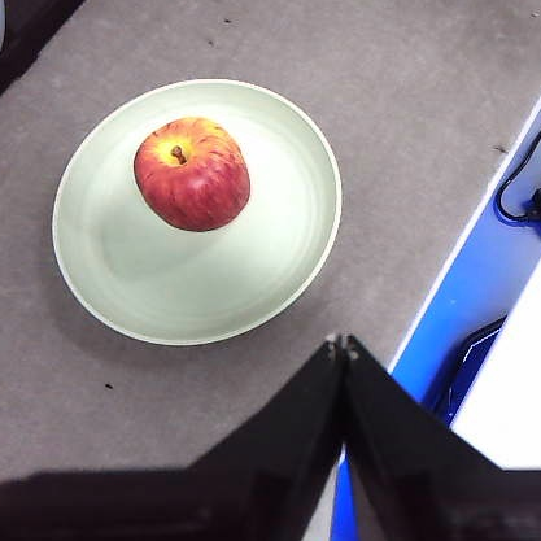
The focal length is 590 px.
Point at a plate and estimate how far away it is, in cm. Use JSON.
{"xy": [266, 264], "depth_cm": 41.4}
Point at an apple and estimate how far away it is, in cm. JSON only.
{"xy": [192, 171], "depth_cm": 37.3}
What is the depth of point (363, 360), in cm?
11.6
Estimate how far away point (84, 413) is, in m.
0.39
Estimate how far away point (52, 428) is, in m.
0.39
